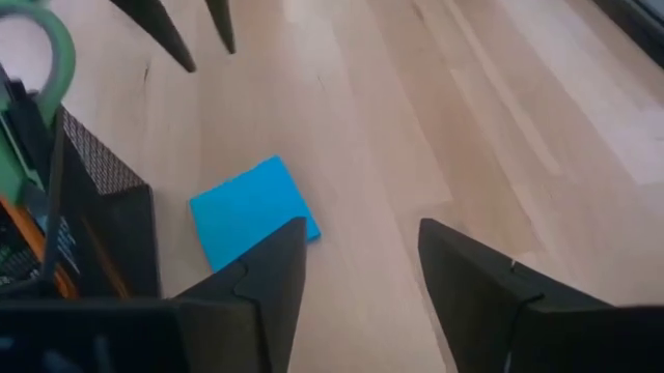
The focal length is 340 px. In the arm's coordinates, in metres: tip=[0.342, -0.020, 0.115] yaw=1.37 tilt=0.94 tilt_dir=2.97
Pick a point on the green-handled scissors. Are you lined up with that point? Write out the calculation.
Green-handled scissors: at (17, 174)
Going straight down, the gripper lands at: (357, 322)
Error right in the picture ≈ -0.168 m
Error up in the picture ≈ 0.050 m
Picture right, in the arm's axes = (cos(yaw), sin(yaw)) = (cos(1.37), sin(1.37)) = (0.199, 0.980)
Picture up, in the arm's axes = (-sin(yaw), cos(yaw)) = (-0.980, 0.199)
Move = error right · picture right + error up · picture up = -0.168 · (0.199, 0.980) + 0.050 · (-0.980, 0.199) = (-0.082, -0.155) m
New position = tip + move = (0.342, -0.020) + (-0.082, -0.155) = (0.260, -0.175) m
Distance to move = √((-0.082)² + (-0.155)²) = 0.175 m
Lined up (within 0.02 m)? 0.175 ≥ 0.02, so no
